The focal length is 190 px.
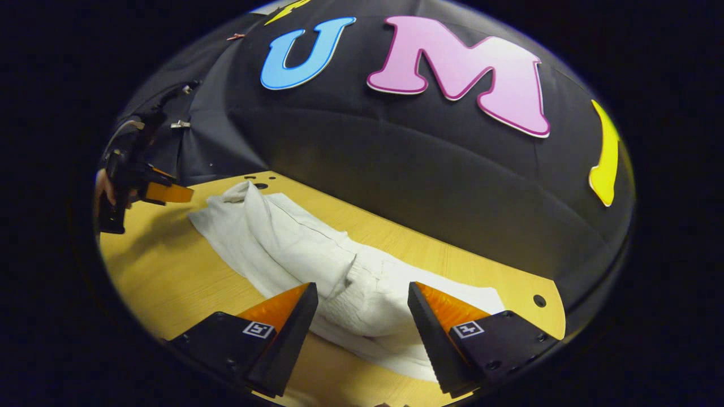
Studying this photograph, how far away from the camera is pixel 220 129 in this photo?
577mm

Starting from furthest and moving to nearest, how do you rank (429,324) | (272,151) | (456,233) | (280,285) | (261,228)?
1. (272,151)
2. (456,233)
3. (261,228)
4. (280,285)
5. (429,324)

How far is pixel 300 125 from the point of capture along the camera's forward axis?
449mm

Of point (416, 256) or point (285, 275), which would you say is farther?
point (416, 256)

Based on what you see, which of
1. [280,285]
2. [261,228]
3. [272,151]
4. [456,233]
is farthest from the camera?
[272,151]

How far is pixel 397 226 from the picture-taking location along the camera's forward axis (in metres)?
0.46

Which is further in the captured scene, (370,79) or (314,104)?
(314,104)

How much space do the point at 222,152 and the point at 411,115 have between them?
0.89 metres

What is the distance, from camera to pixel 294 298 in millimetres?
109

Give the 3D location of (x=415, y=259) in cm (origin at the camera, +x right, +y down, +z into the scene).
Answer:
(10.9, 12.1, 35.2)

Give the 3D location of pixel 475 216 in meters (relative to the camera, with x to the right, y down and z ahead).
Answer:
(0.244, 0.021, 0.339)

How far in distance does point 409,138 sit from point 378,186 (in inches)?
6.03

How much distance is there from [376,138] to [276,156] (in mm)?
404

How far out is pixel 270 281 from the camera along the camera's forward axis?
218 mm

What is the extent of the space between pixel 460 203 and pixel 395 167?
0.17 m

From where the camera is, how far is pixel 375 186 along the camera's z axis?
43.7cm

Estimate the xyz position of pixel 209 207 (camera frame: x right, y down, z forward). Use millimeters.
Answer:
(-365, -2, 315)

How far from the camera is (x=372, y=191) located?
0.45 meters

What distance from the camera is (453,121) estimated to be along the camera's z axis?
0.898 feet

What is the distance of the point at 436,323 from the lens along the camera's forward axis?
0.08 metres

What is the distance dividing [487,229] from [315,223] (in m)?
0.38

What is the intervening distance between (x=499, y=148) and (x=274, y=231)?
1.506ft

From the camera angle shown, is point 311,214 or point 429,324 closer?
point 429,324
